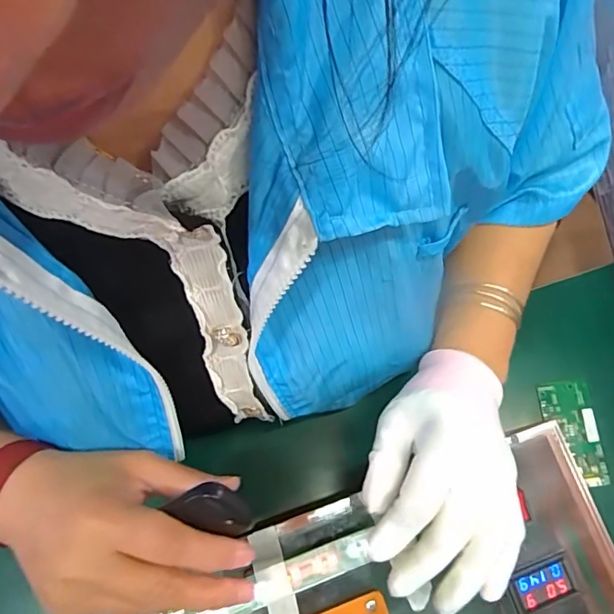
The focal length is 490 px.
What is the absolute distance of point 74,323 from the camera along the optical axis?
0.21 m

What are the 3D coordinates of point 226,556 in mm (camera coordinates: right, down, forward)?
(-40, 126, 236)

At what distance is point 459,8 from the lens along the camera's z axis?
18.6cm

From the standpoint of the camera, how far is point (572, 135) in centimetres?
30.6

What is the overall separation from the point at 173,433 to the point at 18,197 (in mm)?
149

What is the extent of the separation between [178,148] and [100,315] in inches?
3.27

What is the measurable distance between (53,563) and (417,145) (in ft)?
0.83

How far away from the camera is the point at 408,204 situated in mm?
214

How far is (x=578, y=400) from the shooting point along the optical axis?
421 mm

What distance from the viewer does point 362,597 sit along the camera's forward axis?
0.28 m

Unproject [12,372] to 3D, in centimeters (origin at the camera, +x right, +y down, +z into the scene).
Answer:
(-13.8, 3.3, 24.4)

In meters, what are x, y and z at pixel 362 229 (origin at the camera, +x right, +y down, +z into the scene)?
(0.024, -0.031, 0.206)

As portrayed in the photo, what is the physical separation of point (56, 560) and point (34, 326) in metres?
0.11

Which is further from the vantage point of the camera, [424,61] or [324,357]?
[324,357]

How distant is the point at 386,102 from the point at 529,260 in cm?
22.0

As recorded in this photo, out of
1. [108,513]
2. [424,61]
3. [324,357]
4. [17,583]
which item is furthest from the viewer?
[17,583]

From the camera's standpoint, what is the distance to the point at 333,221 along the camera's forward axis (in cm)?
20.1

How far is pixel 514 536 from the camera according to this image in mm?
260

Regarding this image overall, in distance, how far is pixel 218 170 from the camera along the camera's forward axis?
20.4cm

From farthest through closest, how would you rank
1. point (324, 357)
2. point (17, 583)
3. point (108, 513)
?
point (17, 583), point (324, 357), point (108, 513)

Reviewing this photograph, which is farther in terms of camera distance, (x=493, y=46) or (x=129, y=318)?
(x=129, y=318)

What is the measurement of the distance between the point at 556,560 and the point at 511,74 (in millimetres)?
288

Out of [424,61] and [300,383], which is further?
[300,383]
